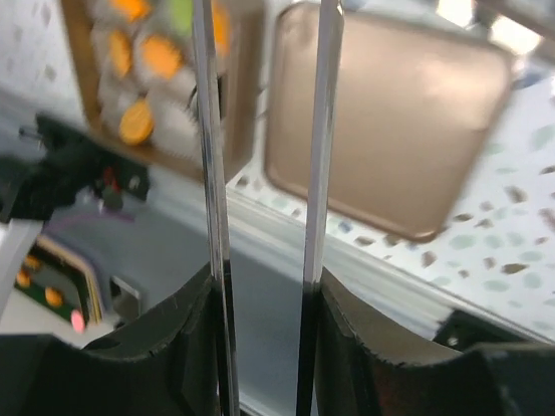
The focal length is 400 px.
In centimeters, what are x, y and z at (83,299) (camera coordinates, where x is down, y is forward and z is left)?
(18.9, 79.4, 39.8)

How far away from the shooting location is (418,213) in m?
0.373

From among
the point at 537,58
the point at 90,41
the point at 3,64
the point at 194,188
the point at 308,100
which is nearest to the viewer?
the point at 537,58

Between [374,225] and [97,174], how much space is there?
1.251 feet

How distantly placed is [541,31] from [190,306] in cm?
28.3

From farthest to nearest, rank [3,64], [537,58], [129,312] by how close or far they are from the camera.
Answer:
[129,312] → [3,64] → [537,58]

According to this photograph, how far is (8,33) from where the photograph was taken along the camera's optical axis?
0.499 metres

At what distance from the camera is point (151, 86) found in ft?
1.342

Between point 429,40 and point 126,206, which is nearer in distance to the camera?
point 429,40

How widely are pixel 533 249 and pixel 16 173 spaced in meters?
0.536

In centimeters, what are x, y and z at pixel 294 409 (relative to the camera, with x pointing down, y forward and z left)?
(37.5, 72.3, -3.2)

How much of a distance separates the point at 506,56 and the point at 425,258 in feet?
0.659

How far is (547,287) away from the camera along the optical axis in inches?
13.97

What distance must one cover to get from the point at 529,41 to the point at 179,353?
0.297 metres

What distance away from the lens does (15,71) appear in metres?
0.538

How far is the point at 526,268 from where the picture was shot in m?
0.355

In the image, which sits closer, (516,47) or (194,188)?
(516,47)

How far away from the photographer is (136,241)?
0.641m

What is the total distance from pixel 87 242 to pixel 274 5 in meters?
0.585

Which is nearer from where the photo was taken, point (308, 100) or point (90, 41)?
point (308, 100)

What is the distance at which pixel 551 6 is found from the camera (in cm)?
24.7

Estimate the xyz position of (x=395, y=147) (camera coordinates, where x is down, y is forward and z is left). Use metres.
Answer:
(-0.053, 0.345, -0.103)

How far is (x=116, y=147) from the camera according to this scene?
0.441 m
